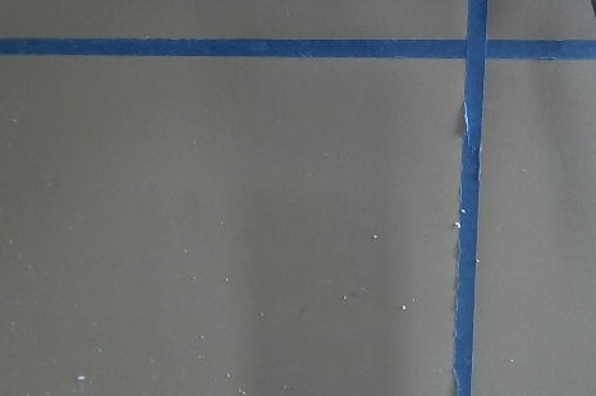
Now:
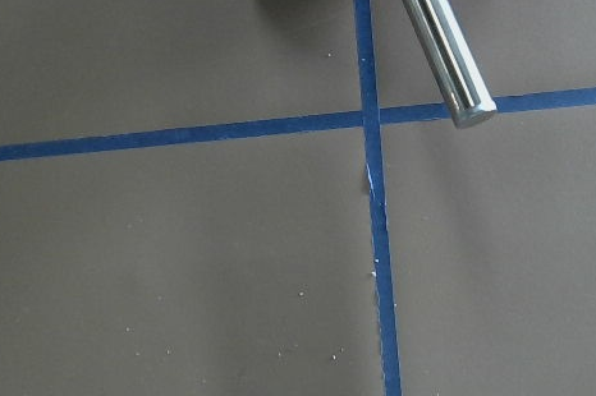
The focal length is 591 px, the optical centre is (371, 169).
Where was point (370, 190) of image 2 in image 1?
[464, 133]
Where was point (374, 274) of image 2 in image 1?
[458, 225]
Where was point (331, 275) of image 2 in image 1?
[411, 220]
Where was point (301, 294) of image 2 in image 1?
[375, 237]
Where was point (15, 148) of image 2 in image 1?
[75, 43]
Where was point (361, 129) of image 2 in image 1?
[463, 62]
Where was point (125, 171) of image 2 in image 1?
[194, 81]
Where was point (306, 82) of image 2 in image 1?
[406, 0]
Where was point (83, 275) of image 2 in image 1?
[142, 188]
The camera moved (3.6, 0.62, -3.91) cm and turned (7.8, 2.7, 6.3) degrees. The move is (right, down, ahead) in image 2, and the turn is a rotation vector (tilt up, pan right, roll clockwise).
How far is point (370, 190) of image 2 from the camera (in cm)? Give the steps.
In image 1: (464, 133)
Lens distortion: small
Corrected for the turn = (464, 133) rotated by (-7.8, -2.7, -6.3) degrees = (436, 205)
Disparity in x = 436 - 370 = 66 px
Pixels from centre = 436 - 371 = 65 px
Depth = (focal length · move right - pixels from centre · move ahead) / disparity = (591 · 3.6 - 65 · (-3.91)) / 66 = (2127.6 - (-254.15)) / 66 = 2381.75 / 66 = 36.1 cm
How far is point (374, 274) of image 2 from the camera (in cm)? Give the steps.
In image 1: (458, 225)
Lens distortion: small
Corrected for the turn = (458, 225) rotated by (-7.8, -2.7, -6.3) degrees = (441, 298)
Disparity in x = 441 - 374 = 67 px
Pixels from centre = 441 - 371 = 70 px
Depth = (focal length · move right - pixels from centre · move ahead) / disparity = (591 · 3.6 - 70 · (-3.91)) / 67 = (2127.6 - (-273.7)) / 67 = 2401.3 / 67 = 35.8 cm
